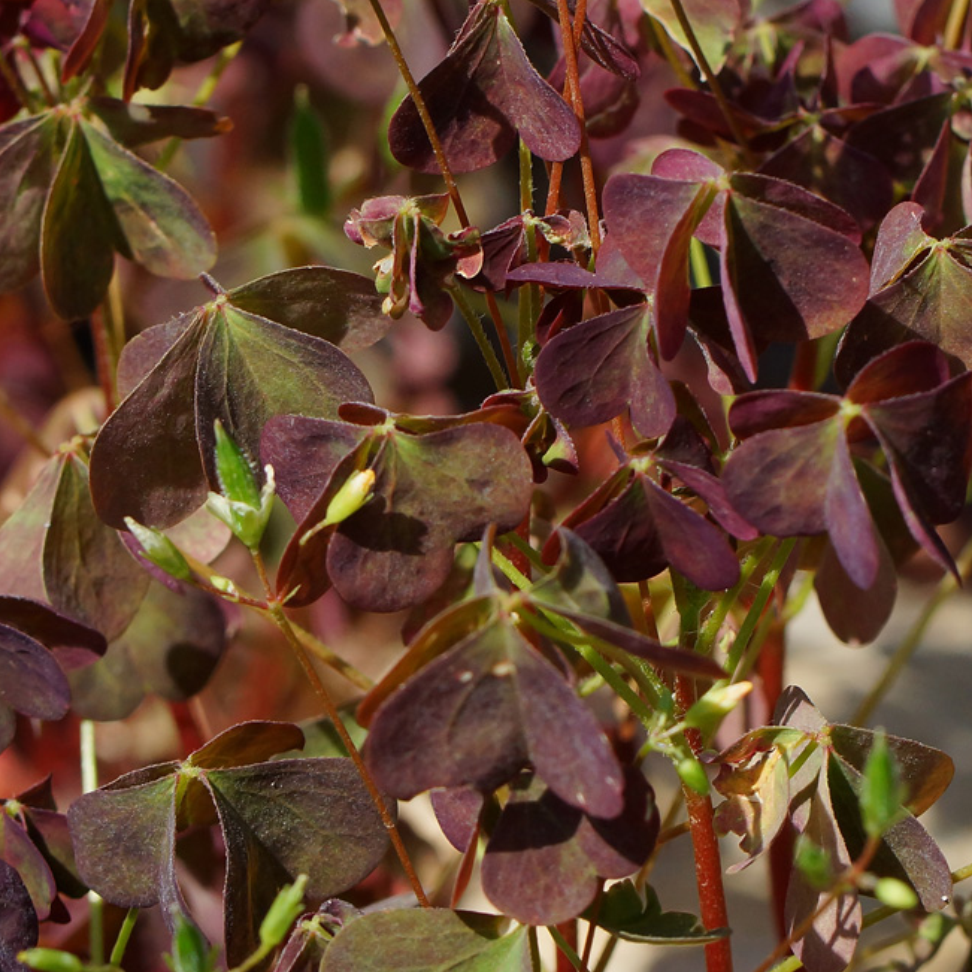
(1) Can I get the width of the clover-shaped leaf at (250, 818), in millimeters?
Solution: The clover-shaped leaf at (250, 818): about 21 millimeters.
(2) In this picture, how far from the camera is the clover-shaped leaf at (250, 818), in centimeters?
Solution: It's about 17.5 centimeters away.
